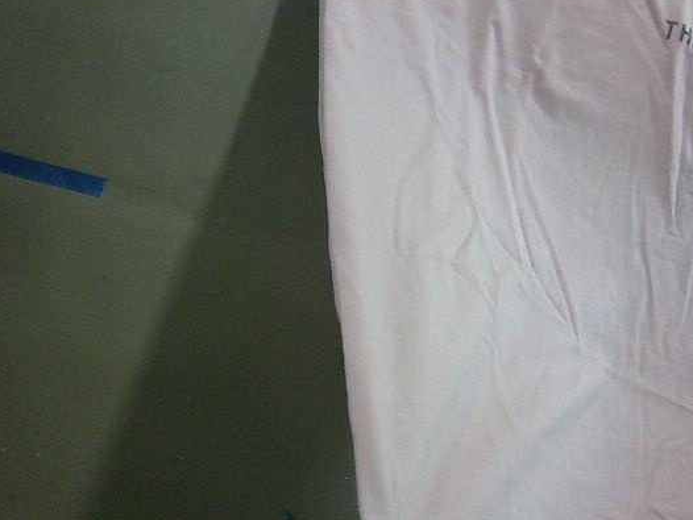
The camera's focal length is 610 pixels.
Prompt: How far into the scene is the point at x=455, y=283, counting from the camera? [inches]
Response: 11.5 inches

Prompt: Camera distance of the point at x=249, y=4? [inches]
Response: 12.2 inches

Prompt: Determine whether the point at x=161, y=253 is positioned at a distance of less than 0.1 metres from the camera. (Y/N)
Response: N

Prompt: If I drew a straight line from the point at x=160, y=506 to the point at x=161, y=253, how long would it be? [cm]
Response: 13.5 centimetres

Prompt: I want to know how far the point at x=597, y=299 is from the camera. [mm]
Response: 330 millimetres

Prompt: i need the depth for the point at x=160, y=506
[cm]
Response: 32.1 centimetres

